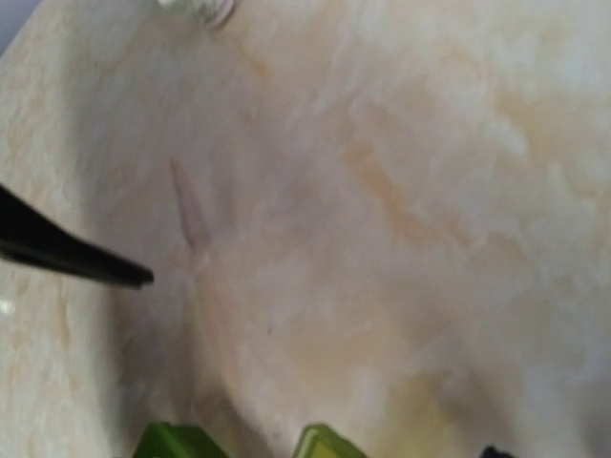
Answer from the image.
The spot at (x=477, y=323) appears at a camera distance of 13.4 cm.
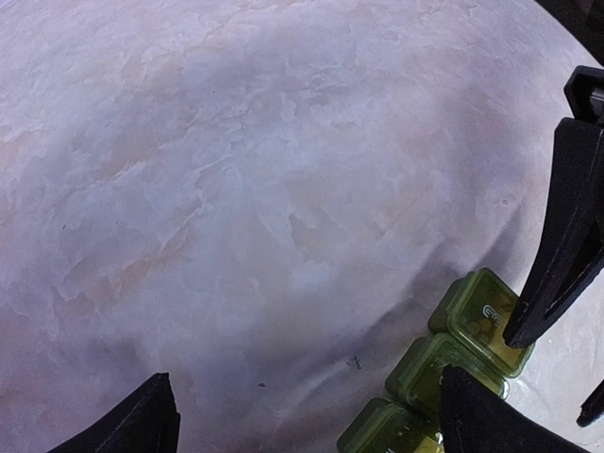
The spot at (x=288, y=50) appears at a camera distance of 16.6 cm.
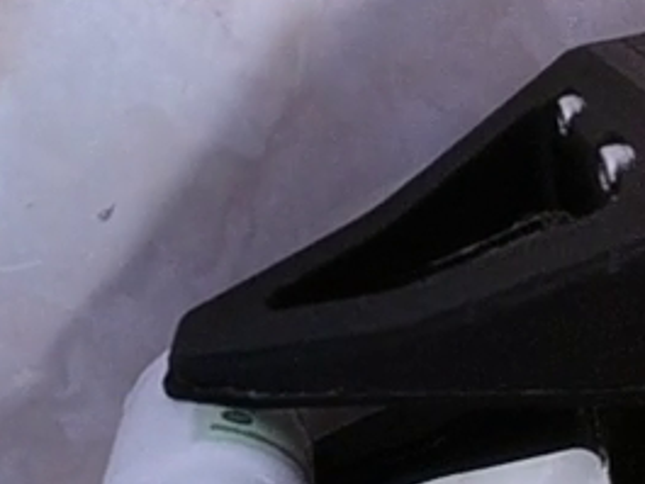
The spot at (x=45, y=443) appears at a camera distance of 13.2 cm.
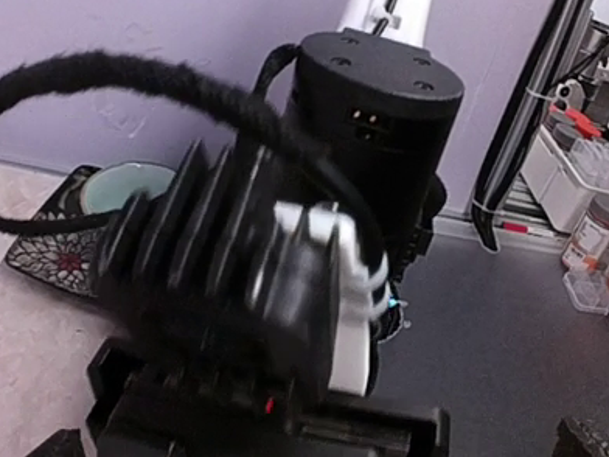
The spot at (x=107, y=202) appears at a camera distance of 52.1 cm.
